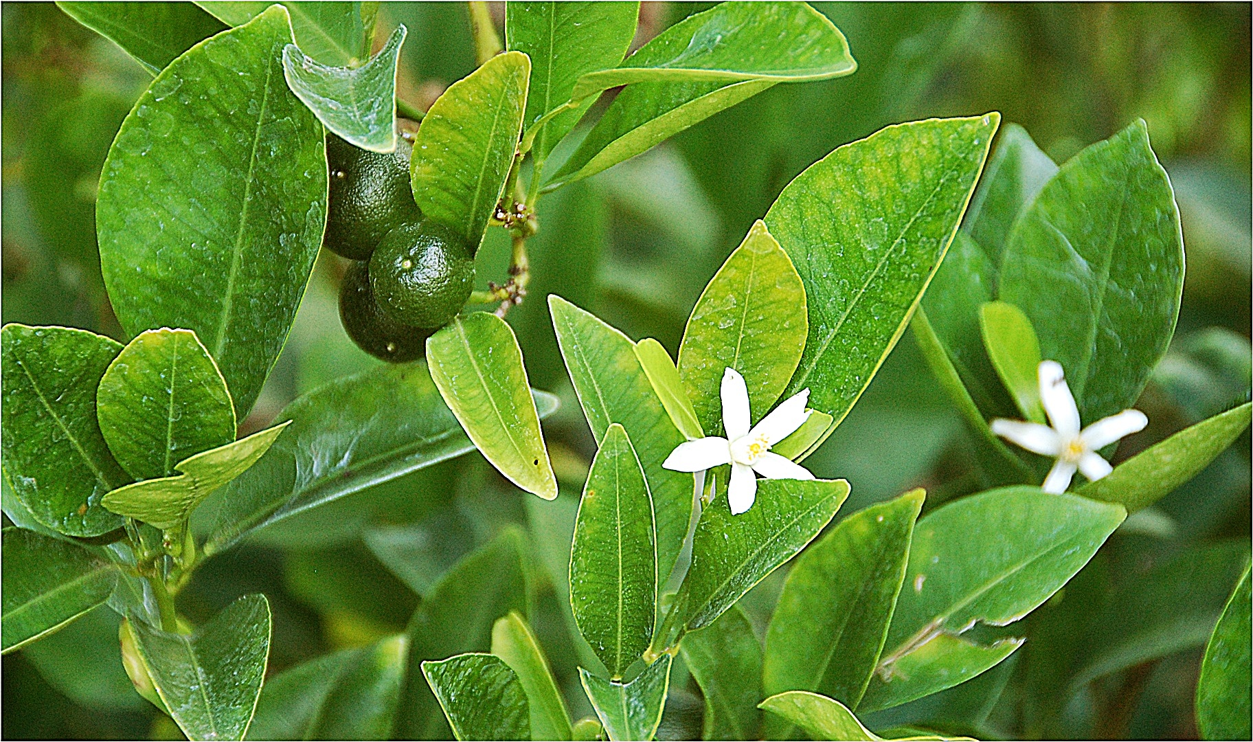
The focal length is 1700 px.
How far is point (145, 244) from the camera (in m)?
0.26
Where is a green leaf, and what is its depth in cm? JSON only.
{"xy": [231, 222], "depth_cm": 26.2}
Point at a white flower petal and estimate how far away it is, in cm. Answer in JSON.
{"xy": [1058, 399], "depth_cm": 30.1}
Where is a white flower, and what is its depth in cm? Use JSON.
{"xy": [1067, 433], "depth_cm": 30.1}
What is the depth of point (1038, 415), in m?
0.31
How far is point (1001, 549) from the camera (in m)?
0.28
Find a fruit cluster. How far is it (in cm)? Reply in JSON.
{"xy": [390, 255], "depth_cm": 25.8}
